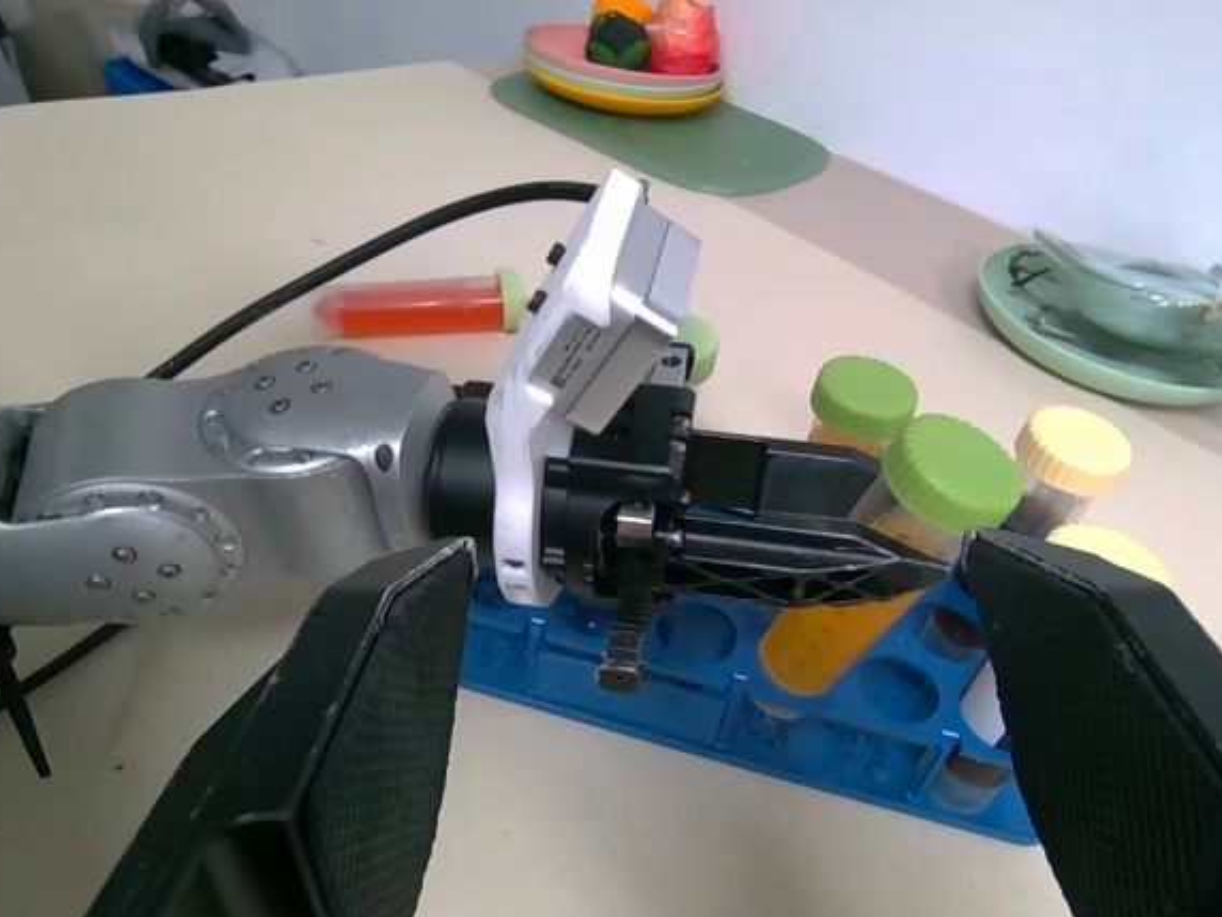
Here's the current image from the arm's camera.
Query: Trimming one side off the image so that the pale yellow cap at 1071,447 is cut out, which side goes, the left or right?
Result: Right.
Query: Which side border of the image, left or right, has more space between it and the blue rack at 876,742?
Result: Left.
